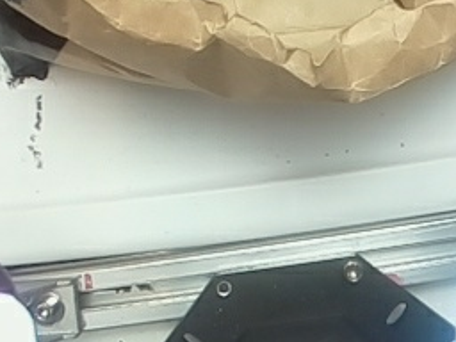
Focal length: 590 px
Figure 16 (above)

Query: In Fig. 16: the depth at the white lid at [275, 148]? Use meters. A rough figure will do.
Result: 0.29
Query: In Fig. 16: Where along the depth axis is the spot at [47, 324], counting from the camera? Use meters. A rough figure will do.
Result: 0.29
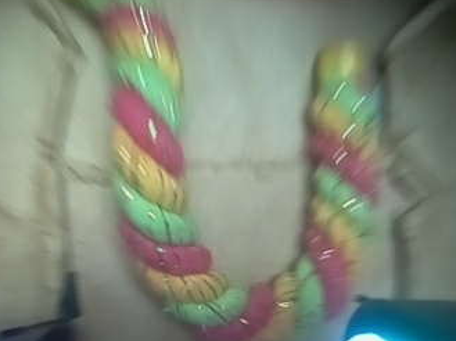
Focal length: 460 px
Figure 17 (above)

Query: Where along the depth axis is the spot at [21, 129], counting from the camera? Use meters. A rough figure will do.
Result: 0.13
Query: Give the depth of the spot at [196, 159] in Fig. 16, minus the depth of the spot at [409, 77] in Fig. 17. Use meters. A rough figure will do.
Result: 0.14
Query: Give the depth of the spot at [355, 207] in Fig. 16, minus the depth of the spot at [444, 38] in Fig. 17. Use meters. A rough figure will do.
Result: 0.13
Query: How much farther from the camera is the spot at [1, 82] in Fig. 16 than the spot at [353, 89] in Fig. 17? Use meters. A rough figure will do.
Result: 0.15
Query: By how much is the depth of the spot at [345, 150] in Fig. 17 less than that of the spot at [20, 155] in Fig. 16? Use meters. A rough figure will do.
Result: 0.15
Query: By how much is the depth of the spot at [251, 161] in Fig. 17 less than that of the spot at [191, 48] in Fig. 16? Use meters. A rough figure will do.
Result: 0.04
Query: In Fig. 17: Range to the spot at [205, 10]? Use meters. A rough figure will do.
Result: 0.14
